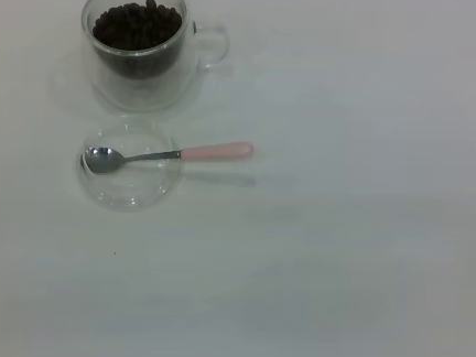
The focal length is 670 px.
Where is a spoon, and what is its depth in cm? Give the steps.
Pixel: (103, 160)
Edge pixels: (80, 160), (249, 155)
Span in the image = √((249 − 80)² + (160 − 155)²) = 169 px
Physical span ≈ 14.0 cm
Distance = focal length × physical span / span in the image = 670 × 14.0 / 169 = 55.5 cm
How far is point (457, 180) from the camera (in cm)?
53.5
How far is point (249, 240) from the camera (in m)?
0.517
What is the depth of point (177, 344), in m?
0.480
